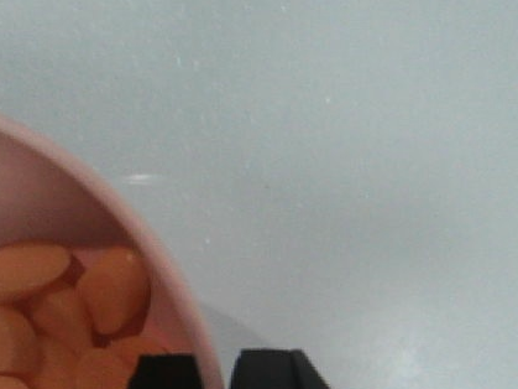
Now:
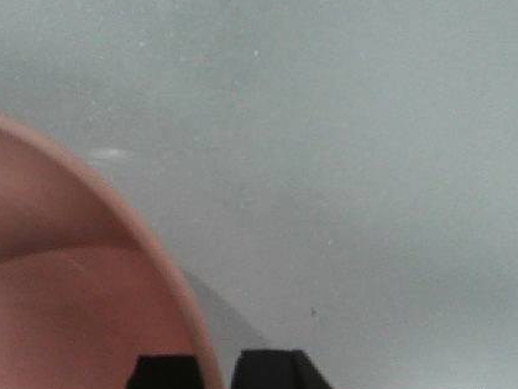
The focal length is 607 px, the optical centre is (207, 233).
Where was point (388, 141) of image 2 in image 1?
[503, 364]
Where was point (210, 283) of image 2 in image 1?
out of view
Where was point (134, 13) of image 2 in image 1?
[277, 251]
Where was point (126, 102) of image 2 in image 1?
[272, 325]
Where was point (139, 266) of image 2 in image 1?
out of view
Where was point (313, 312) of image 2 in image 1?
out of view
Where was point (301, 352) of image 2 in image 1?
on the gripper
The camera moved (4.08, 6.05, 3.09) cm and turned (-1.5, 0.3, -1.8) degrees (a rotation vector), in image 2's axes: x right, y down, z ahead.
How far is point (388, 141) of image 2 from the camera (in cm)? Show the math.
Match in image 1: (503, 364)
Lens distortion: small
Corrected for the turn = (503, 364) rotated by (1.5, -0.3, 1.8) degrees = (493, 356)
Parallax in y = 356 - 141 = 215 px
Pixels from centre = 356 - 233 = 123 px
Depth = (focal length * move down - pixels from centre * move ahead) / parallax = (607 * 6.05 - 123 * 3.09) / 215 = (3672.35 - 380.07) / 215 = 3292.28 / 215 = 15.3 cm
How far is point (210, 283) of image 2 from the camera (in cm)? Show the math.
Match in image 1: out of view, so can't triangulate
Estimated depth ≈ 16.3 cm
